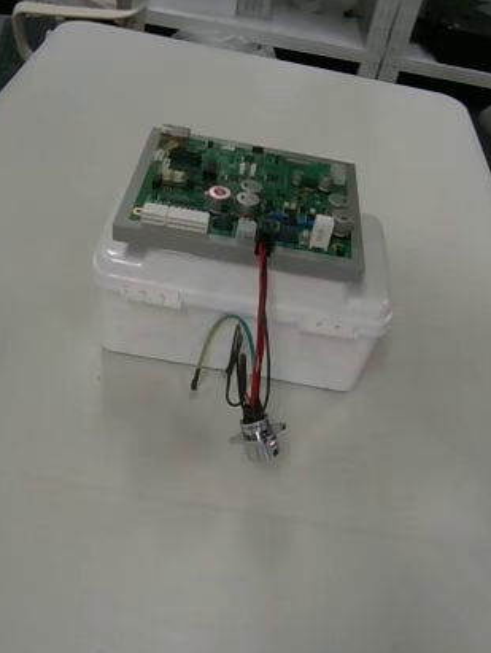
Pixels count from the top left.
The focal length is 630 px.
Operator: Next: depth of the point at <253, 80> minus depth of the socket seen at <261, 436>.
Robot: 23.6 inches.
Operator: Measure the socket seen at <261, 436> to the point at <237, 488>, straight line.
Robot: 1.9 inches.
Operator: The point at <218, 91> is it farther from camera than the point at <10, 321>? True or false?
Robot: True.
Operator: Measure the straight-line distance from the point at <421, 37> to the point at <253, 80>.
Robot: 81.7 inches.
Operator: camera to the point at <355, 253> distance pls
Robot: 19.8 inches.
Operator: Please report the distance between the lens and the point at <5, 302>.
Robot: 24.3 inches.
